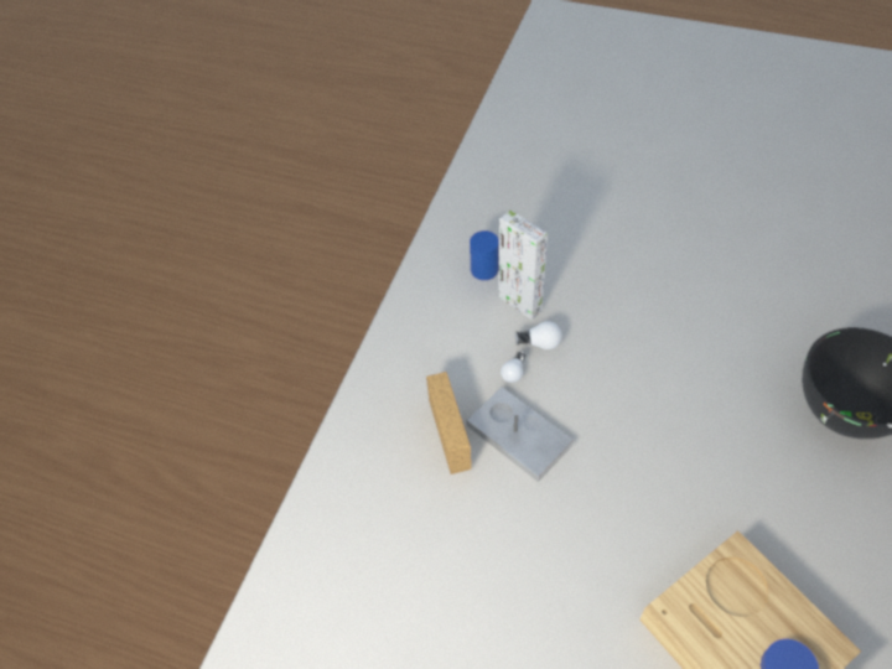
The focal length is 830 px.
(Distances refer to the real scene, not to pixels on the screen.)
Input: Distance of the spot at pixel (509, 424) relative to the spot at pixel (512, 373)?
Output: around 60 millimetres
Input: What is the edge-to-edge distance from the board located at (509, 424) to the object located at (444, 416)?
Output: around 9 millimetres
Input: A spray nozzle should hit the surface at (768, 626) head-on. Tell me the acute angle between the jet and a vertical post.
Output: around 0°
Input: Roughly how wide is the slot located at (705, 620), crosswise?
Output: around 9 millimetres
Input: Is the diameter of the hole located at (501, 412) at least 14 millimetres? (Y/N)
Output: Y
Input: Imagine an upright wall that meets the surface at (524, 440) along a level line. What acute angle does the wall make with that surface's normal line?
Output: around 0°
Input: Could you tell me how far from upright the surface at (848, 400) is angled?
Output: around 90°
